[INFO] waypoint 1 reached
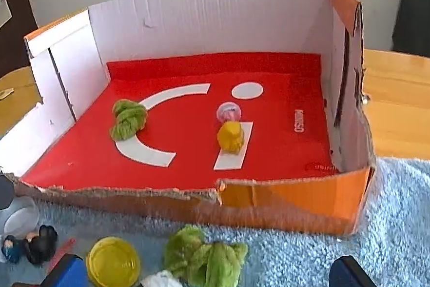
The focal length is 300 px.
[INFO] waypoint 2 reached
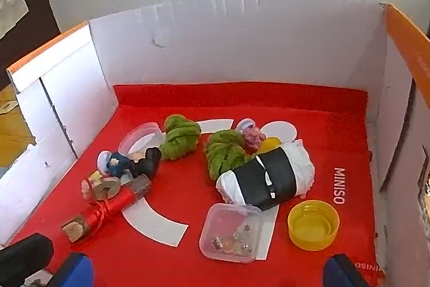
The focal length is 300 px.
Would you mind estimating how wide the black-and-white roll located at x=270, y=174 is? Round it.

Approximately 0.04m.

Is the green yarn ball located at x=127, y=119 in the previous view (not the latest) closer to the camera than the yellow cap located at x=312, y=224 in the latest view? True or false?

False.

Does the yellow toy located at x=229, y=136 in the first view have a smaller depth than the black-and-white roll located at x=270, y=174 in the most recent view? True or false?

False.

